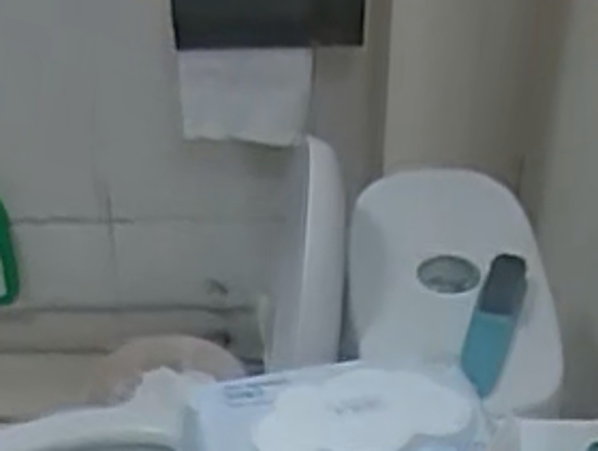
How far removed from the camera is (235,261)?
1.842 m

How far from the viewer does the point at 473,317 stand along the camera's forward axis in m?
1.067

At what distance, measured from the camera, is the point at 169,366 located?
183.6cm

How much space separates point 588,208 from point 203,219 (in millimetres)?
550

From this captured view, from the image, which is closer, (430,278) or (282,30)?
(430,278)

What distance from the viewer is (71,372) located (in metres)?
1.950

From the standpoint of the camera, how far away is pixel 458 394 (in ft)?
2.241

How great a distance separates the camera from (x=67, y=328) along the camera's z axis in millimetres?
1910

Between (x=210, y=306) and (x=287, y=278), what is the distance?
0.535 ft

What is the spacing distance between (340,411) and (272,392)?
0.142 ft

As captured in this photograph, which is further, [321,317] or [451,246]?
[321,317]

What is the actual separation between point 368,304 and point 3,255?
77.9 centimetres

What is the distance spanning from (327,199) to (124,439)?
463 millimetres

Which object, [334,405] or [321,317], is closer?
[334,405]

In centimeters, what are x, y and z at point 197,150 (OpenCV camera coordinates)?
(-14.1, -10.4, 167.0)

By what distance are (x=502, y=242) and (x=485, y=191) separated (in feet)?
0.236

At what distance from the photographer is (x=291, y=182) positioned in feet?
5.574

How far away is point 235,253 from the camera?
1824 mm

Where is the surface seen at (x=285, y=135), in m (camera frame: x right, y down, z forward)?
(-0.019, -0.120, 1.621)

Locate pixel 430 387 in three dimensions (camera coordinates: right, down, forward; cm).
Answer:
(7.4, 9.2, 68.3)

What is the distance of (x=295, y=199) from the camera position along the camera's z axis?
1731 mm

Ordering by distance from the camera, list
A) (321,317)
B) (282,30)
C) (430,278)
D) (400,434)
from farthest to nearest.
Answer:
(282,30) > (321,317) > (430,278) > (400,434)

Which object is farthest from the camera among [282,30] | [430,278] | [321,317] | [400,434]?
[282,30]
